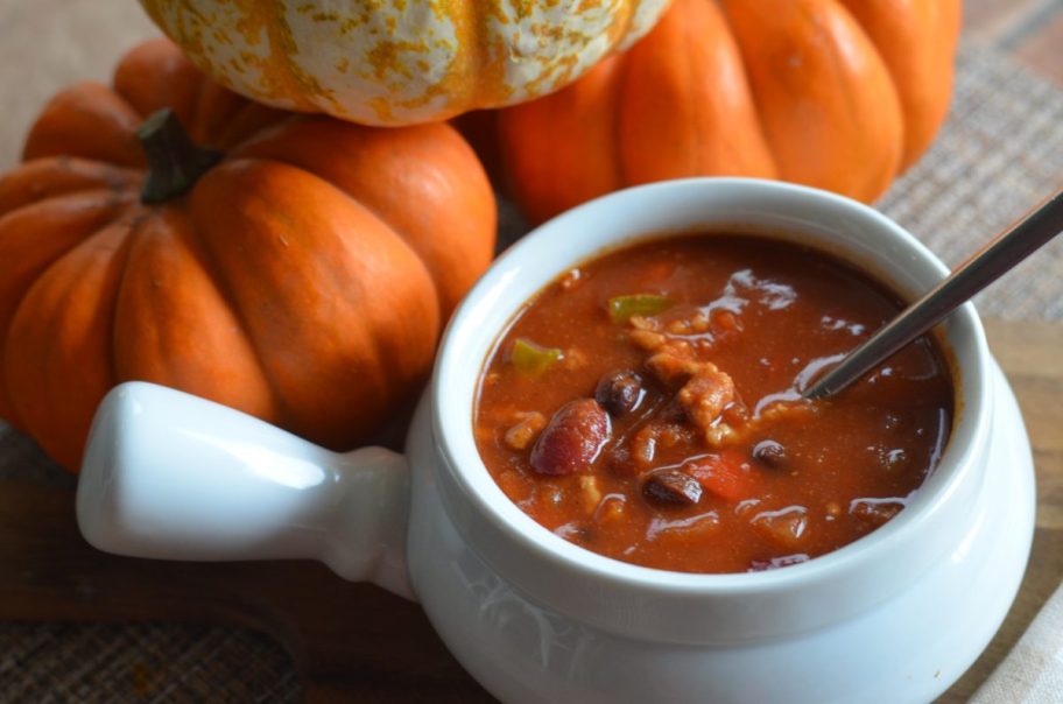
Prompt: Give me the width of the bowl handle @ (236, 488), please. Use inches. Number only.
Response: 1.2

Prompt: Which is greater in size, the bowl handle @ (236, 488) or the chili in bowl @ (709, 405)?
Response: chili in bowl

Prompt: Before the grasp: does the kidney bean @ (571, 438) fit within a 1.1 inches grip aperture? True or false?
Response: True

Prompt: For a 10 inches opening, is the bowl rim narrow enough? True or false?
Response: True

